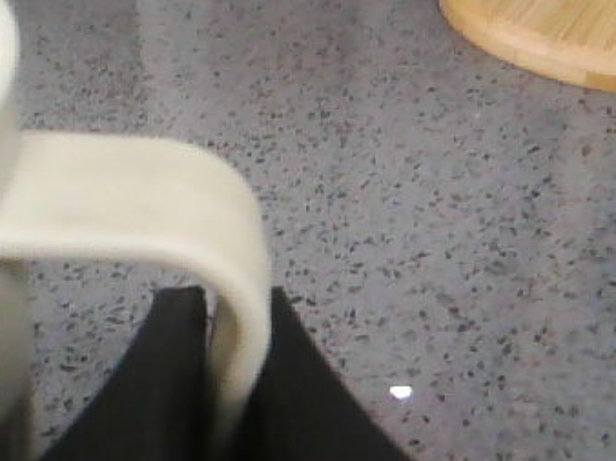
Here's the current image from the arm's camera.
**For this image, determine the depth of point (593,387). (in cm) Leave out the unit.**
19.2

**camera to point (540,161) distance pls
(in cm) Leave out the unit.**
25.2

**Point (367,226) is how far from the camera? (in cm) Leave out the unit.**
22.9

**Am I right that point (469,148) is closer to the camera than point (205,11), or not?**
yes

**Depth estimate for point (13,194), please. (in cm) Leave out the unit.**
8.4

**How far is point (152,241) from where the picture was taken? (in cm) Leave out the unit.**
8.2

